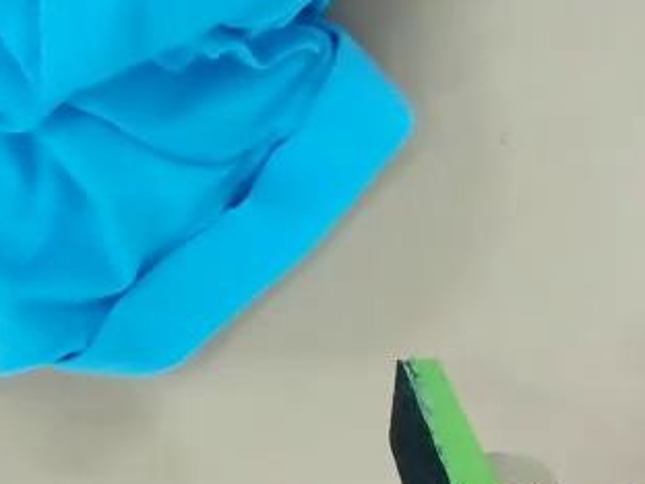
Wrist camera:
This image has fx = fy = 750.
### The spot at (253, 191) vs the spot at (244, 350): is the first one farther from the camera? (Y/N)
N

### Please compare the spot at (89, 17) and the spot at (443, 48) and say which is nearer to the camera.
spot at (89, 17)

### As seen in the photo, which lies farther from the camera: the spot at (546, 418) or the spot at (131, 139)?
spot at (546, 418)

